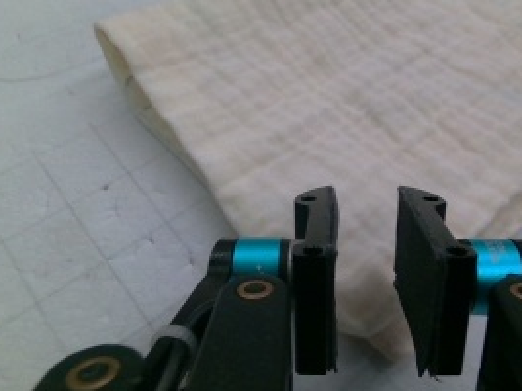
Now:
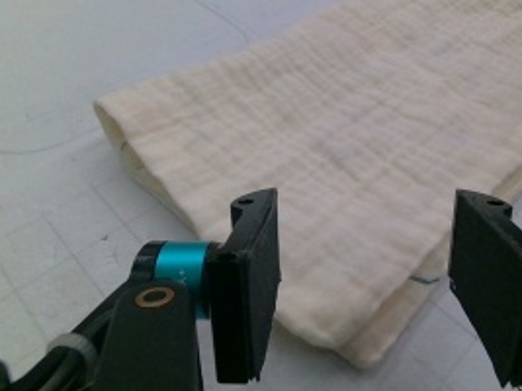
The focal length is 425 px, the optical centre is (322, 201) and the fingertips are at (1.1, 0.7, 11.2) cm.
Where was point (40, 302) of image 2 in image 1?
[29, 256]
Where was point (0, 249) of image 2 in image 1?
out of view
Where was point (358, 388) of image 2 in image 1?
[387, 380]
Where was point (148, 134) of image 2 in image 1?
[157, 68]
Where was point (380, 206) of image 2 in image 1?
[422, 173]
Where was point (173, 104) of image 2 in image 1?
[187, 34]
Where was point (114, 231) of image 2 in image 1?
[116, 180]
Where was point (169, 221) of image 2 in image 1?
[179, 173]
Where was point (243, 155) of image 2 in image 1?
[267, 101]
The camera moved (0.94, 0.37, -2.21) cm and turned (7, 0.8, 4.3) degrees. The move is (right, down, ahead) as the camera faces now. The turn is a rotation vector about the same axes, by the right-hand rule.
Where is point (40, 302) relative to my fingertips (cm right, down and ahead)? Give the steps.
Match in image 1: (29, 256)
Lens distortion: small
With the camera's turn undone = (29, 256) rotated by (-7, -0.8, -4.3) degrees = (19, 334)
Shift in y = 334 - 302 = 32 px
Pixels from centre = 334 - 201 = 133 px
Depth = (focal length * move down - pixels from centre * move ahead) / shift = (425 * 0.37 - 133 * (-2.21)) / 32 = (157.25 - (-293.93)) / 32 = 451.18 / 32 = 14.1 cm
Right of the camera ~ -9.5 cm
Down from the camera ~ 3.4 cm
From the fingertips = (right, down, depth) - fingertips = (-9.5, 3.4, 14.1) - (1.1, 0.7, 11.2) = (-10.6, 2.7, 2.9) cm
Between the fingers? no
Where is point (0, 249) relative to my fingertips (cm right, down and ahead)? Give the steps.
Match in image 1: out of view, so can't triangulate
Depth by eye ~ 14.7 cm
Right of the camera ~ -11.3 cm
Down from the camera ~ 1.7 cm
From the fingertips = (right, down, depth) - fingertips = (-11.3, 1.7, 14.7) - (1.1, 0.7, 11.2) = (-12.4, 1.0, 3.5) cm
Between the fingers? no
